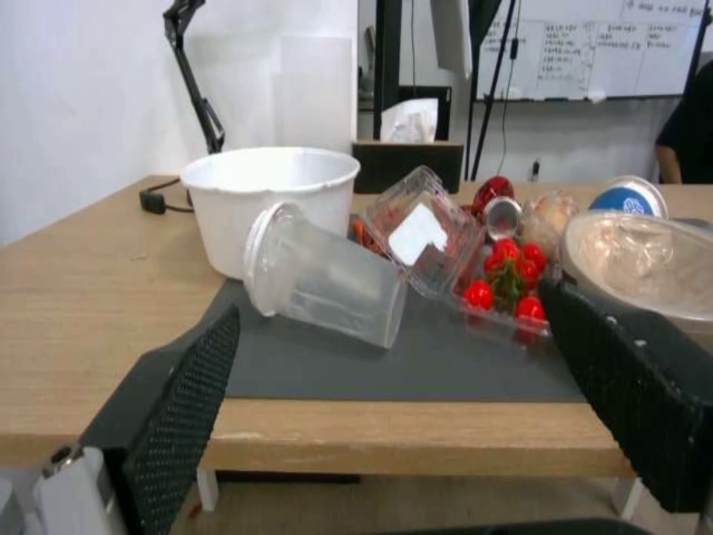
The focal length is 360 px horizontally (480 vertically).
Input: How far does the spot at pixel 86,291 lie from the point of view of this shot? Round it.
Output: ~39 centimeters
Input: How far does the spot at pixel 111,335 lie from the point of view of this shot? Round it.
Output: ~33 centimeters
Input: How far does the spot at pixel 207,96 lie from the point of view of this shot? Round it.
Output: ~77 centimeters
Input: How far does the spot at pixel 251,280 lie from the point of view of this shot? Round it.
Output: ~31 centimeters
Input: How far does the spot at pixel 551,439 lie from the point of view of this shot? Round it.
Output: ~24 centimeters
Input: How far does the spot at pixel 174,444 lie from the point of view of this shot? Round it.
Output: ~8 centimeters
